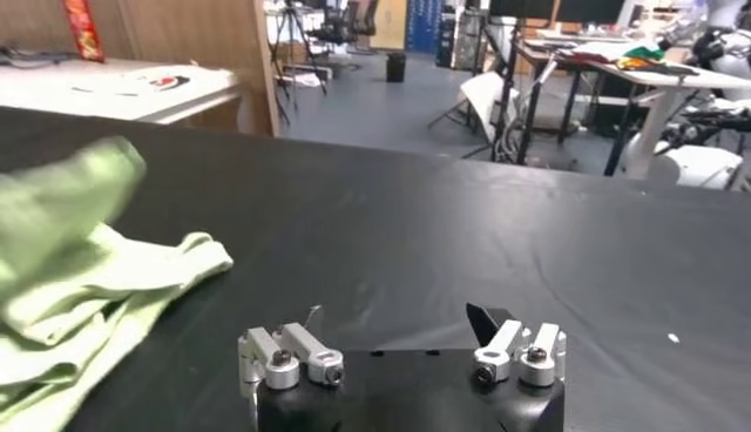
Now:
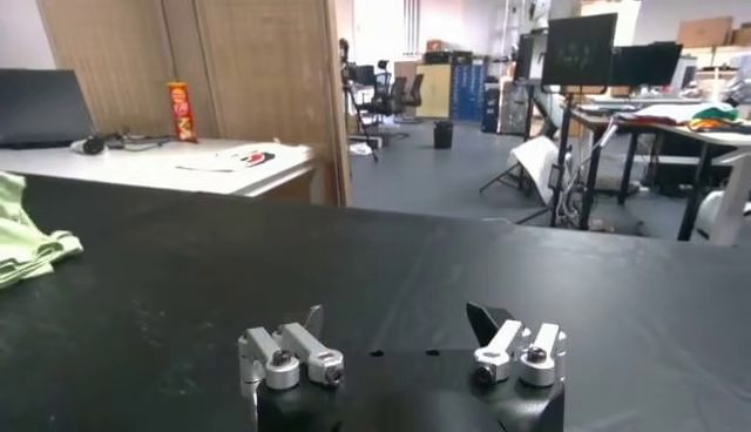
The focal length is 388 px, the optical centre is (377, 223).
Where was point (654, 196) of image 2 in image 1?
[590, 136]
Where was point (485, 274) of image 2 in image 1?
[374, 200]
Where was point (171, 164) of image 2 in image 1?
[67, 85]
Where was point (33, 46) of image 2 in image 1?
out of view
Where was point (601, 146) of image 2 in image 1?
[541, 82]
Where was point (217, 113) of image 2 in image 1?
[129, 29]
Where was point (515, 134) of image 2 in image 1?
[466, 69]
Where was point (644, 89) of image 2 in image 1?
[592, 27]
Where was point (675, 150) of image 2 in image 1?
[612, 91]
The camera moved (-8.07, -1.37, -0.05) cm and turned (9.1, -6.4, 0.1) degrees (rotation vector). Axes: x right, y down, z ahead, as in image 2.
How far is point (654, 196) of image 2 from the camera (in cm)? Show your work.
Same point in image 1: (590, 136)
Lens distortion: small
With the camera's turn undone = (590, 136) rotated by (-9.1, 6.4, -0.1) degrees = (644, 195)
Disparity in x = 644 - 654 = -10 px
Pixels from centre = 644 - 377 = 267 px
Depth = (focal length · move right - pixels from centre · move ahead) / disparity = (388 · (-8.07) - 267 · (-0.05)) / (-10) = (-3131.16 - (-13.35)) / (-10) = -3117.81 / (-10) = 311.8 cm
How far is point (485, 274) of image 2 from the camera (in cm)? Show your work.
Same point in image 1: (374, 200)
Lens distortion: small
With the camera's turn undone = (374, 200) rotated by (-9.1, 6.4, -0.1) degrees = (418, 262)
Disparity in x = 418 - 485 = -67 px
Pixels from centre = 418 - 377 = 41 px
Depth = (focal length · move right - pixels from centre · move ahead) / disparity = (388 · (-8.07) - 41 · (-0.05)) / (-67) = (-3131.16 - (-2.05)) / (-67) = -3129.11 / (-67) = 46.7 cm
